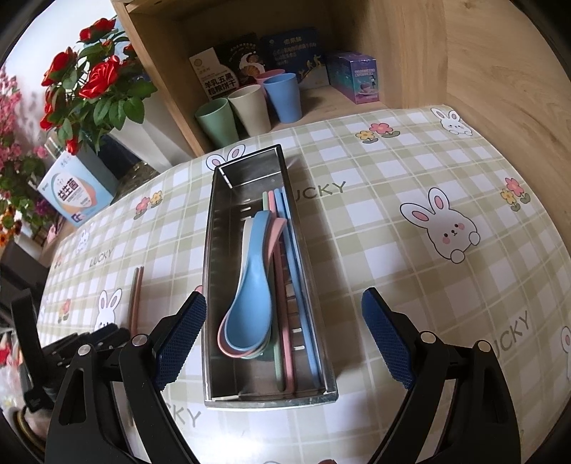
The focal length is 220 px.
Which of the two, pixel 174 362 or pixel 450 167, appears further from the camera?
pixel 450 167

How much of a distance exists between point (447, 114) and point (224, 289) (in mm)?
502

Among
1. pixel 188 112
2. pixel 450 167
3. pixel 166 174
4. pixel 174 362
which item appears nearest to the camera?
pixel 174 362

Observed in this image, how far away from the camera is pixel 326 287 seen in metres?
0.194

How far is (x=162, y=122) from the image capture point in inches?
13.15

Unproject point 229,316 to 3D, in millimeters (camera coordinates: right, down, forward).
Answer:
(-42, 63, 166)

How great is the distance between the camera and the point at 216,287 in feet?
0.634

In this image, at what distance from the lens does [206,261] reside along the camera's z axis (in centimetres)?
19.8

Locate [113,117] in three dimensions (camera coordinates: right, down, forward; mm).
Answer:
(-263, -187, 230)

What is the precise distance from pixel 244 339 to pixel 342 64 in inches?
21.93

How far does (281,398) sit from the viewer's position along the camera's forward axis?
0.121m

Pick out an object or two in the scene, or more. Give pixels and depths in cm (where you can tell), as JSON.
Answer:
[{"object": "steel utensil tray", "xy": [211, 285], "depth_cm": 18.5}, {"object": "wooden shelf", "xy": [410, 53]}]

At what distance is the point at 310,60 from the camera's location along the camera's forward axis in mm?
470

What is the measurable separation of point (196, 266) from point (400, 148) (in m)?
0.327

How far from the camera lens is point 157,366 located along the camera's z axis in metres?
0.061

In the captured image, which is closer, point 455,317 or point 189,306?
point 189,306

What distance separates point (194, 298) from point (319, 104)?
528 millimetres

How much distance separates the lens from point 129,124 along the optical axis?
0.292 metres
